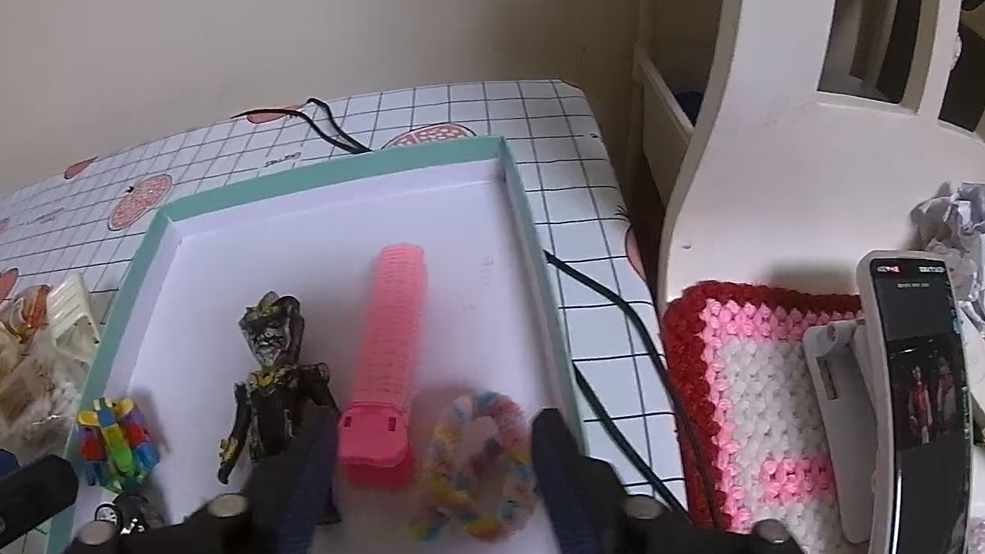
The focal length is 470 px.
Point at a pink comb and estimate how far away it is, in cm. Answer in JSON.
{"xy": [391, 351], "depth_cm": 17.8}
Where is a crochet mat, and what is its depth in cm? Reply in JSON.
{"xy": [777, 403], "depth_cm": 16.9}
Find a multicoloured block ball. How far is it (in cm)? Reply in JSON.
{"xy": [116, 439], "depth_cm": 16.2}
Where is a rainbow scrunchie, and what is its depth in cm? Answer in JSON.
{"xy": [482, 471], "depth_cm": 14.0}
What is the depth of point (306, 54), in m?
0.421
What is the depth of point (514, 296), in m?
0.216
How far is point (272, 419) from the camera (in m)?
0.164
